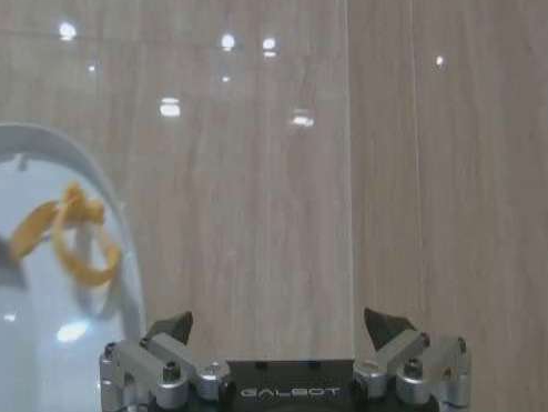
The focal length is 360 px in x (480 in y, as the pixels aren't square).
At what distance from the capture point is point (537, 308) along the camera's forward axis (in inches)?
10.55

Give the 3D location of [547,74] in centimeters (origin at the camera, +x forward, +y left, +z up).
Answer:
(26.9, -20.3, 7.3)

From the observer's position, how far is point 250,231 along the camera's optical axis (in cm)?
69.5

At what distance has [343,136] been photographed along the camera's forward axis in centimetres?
73.7

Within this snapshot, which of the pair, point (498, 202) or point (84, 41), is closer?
point (498, 202)

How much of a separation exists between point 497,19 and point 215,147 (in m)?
0.497

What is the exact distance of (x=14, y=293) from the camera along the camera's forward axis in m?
0.400

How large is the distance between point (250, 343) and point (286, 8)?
1.713ft

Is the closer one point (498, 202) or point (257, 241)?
point (498, 202)

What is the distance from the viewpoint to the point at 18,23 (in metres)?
0.704

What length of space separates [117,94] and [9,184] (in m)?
0.333

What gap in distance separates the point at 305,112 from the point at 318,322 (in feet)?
1.031

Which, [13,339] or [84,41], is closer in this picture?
[13,339]

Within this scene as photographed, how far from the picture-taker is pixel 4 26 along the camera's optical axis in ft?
2.299

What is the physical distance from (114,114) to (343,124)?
45.6 cm

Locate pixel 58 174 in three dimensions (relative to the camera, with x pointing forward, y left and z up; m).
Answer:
(0.389, 0.239, 0.026)

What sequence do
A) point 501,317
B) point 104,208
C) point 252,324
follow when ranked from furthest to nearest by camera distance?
point 252,324, point 104,208, point 501,317

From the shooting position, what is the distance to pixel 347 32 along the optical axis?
768 millimetres

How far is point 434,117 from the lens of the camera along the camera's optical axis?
0.422m

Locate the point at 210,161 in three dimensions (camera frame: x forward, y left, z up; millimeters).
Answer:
(702, 126, 66)

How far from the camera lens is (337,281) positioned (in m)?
0.697

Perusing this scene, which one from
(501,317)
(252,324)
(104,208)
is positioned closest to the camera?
(501,317)

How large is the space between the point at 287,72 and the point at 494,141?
483 millimetres
